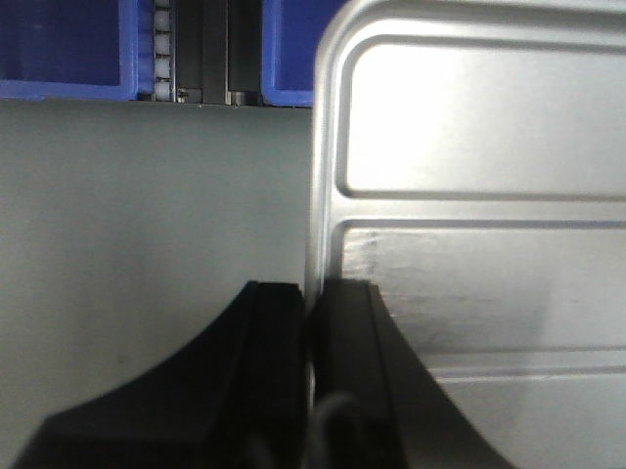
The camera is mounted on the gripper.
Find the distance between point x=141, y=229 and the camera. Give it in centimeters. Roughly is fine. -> 91 centimeters.
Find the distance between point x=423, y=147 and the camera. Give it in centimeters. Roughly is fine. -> 12 centimeters.
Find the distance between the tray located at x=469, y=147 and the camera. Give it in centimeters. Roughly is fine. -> 13 centimeters.
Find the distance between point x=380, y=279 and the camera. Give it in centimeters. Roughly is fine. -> 13 centimeters.
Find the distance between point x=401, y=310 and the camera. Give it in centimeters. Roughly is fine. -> 13 centimeters.
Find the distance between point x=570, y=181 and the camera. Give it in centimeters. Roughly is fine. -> 13 centimeters.
